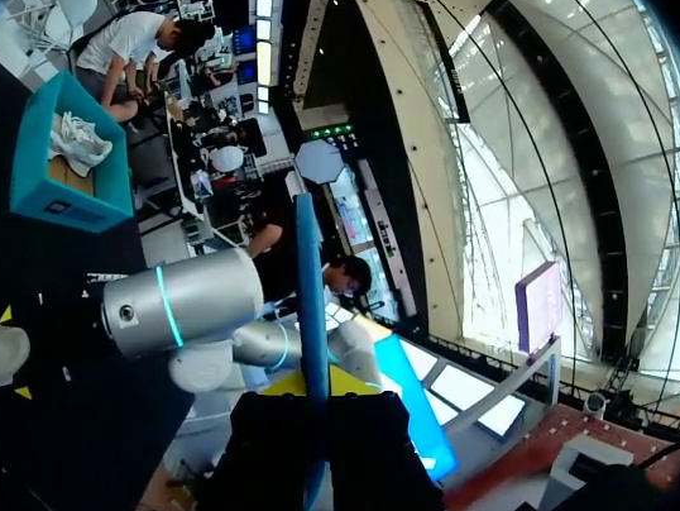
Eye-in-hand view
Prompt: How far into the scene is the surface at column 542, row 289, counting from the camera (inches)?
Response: The camera is 67.2 in from the surface at column 542, row 289.

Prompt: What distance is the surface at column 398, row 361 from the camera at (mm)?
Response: Its depth is about 1532 mm.

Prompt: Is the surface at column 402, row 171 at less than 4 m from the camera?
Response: No.

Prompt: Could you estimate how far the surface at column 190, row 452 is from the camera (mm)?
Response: Estimated at 1437 mm.

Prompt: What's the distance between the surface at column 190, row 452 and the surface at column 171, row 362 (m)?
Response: Close to 2.107 m.

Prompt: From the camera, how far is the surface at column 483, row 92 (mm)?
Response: Somewhere near 3953 mm.

